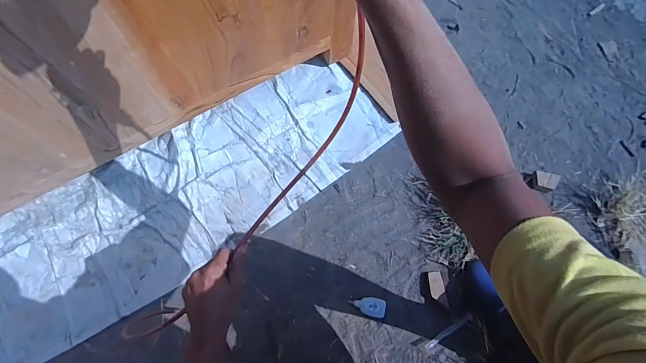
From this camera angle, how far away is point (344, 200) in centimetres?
96.8

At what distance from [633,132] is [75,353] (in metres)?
1.59

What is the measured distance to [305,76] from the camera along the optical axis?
1.09 meters

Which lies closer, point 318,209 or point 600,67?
point 318,209

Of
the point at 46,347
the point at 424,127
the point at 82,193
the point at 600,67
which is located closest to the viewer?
the point at 424,127

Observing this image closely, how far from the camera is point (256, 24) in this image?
800 mm

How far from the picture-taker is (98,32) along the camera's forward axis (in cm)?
61.9

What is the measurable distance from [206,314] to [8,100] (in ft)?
1.77

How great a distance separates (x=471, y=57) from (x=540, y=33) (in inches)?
10.41

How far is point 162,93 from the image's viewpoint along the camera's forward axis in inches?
32.00

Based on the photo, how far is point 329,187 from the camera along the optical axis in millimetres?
981

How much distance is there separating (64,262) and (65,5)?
2.103 ft

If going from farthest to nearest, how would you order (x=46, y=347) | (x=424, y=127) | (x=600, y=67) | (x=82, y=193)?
(x=600, y=67) > (x=82, y=193) > (x=46, y=347) > (x=424, y=127)

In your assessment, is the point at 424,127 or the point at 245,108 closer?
the point at 424,127

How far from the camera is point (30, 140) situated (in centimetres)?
72.6

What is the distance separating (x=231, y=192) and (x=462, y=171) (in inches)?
28.45

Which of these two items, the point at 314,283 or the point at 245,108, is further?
the point at 245,108

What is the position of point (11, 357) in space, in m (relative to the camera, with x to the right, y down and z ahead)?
(-0.737, 0.417, 0.829)

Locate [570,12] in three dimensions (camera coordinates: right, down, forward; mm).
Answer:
(840, -575, 1190)

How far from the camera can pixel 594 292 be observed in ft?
0.80

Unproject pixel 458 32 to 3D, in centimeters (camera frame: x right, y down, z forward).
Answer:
(44.6, -49.1, 115.4)

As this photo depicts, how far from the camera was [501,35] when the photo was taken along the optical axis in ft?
3.75

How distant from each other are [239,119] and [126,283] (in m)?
0.53
